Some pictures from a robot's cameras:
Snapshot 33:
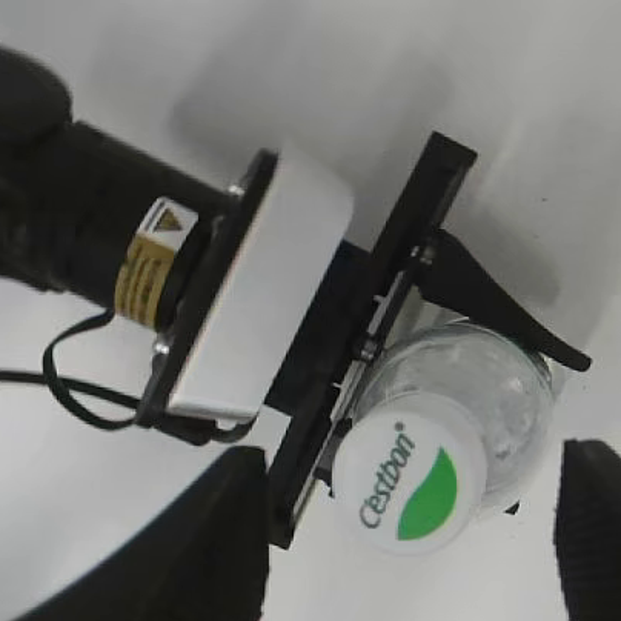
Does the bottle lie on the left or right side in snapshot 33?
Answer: right
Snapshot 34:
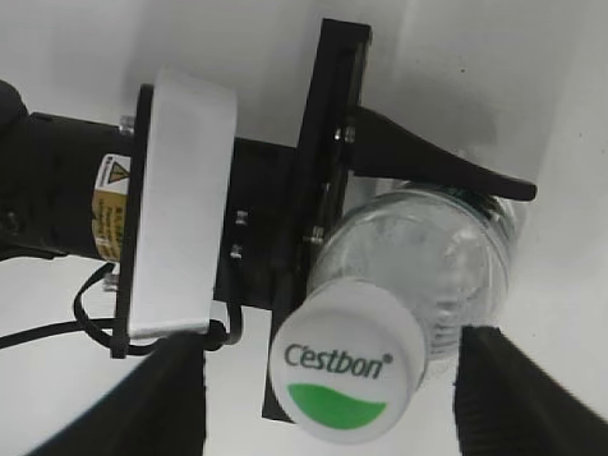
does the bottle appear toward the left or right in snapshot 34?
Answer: right
